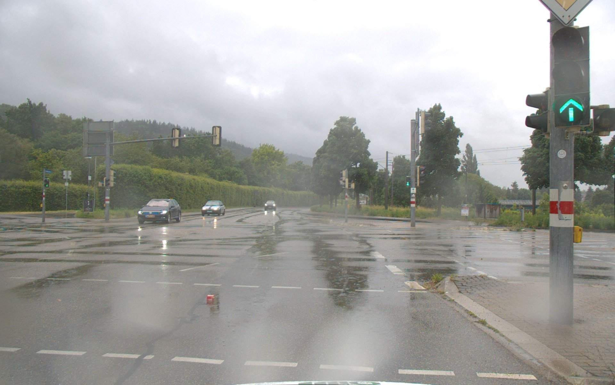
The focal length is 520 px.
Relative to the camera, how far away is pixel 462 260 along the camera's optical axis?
43.3 feet

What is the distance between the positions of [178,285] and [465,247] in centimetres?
1088

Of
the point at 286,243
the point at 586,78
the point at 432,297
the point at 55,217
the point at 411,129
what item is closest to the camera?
the point at 586,78

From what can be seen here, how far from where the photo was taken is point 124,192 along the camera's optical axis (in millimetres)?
46864

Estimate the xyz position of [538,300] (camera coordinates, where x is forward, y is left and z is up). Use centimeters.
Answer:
(772, -337, -157)

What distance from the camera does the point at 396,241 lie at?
18925 mm

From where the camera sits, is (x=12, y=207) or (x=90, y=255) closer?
(x=90, y=255)

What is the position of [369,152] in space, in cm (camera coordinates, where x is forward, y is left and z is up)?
(5338, -589, 361)

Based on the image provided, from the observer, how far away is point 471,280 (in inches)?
356

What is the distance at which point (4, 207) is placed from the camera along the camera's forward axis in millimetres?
45193

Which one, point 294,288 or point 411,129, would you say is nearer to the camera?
point 294,288

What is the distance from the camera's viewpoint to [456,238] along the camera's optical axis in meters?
20.5

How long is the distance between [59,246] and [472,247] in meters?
12.9

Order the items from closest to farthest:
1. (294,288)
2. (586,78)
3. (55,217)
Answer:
(586,78) → (294,288) → (55,217)

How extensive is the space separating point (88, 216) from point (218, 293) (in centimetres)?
3382

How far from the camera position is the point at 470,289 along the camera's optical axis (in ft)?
27.9

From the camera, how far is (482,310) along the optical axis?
7110 millimetres

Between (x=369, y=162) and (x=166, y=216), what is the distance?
84.7 ft

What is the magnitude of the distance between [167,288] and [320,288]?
8.38ft

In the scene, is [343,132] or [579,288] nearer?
[579,288]

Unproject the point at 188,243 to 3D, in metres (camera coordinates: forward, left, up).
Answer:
(17.17, 4.13, -1.71)

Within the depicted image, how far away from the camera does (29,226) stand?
46703mm

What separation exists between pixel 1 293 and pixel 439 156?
1554 inches
